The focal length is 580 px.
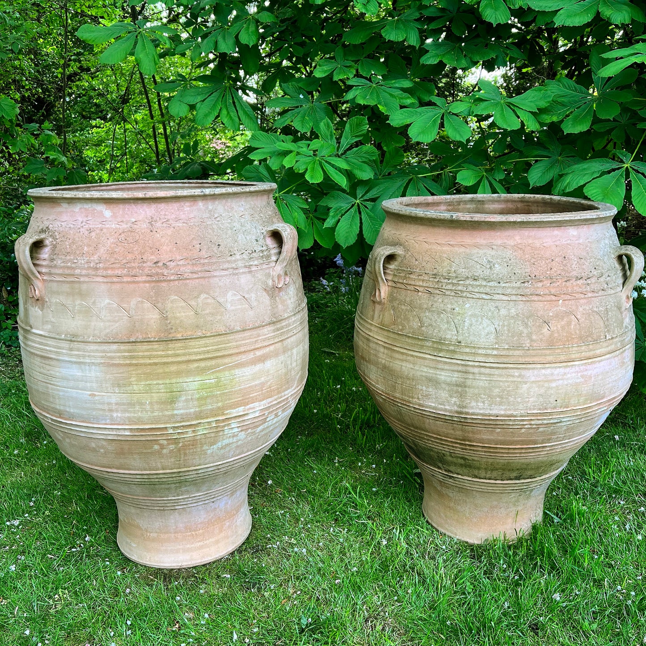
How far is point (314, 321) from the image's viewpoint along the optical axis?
4500mm

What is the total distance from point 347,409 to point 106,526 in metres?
1.38

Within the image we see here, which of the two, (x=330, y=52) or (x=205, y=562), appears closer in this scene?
(x=205, y=562)

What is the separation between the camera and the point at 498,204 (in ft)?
8.02

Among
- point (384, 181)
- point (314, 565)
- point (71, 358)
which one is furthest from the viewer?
point (384, 181)

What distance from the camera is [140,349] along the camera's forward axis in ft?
5.60

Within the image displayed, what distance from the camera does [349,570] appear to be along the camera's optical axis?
6.89 feet

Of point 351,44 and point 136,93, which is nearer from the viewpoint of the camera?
point 351,44

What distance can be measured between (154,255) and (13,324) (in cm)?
322

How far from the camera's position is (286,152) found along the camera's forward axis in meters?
2.41

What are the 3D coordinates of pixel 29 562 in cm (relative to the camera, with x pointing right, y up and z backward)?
(-110, -90, -216)

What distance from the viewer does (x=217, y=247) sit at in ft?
5.79

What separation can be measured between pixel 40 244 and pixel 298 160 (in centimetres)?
96

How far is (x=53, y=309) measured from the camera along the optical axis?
68.9 inches

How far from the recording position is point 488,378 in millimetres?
1835

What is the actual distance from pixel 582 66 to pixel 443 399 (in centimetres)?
221

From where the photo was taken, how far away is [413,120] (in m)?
2.22

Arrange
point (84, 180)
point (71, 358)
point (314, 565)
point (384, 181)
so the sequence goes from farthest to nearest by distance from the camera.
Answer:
point (84, 180)
point (384, 181)
point (314, 565)
point (71, 358)

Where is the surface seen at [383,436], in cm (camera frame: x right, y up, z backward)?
(31, -59, -297)

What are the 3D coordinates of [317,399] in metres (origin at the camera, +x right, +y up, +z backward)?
(-0.03, -0.44, -3.35)

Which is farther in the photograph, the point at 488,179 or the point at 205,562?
the point at 488,179

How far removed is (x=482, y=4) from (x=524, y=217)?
103 centimetres

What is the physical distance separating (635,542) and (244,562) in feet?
4.85
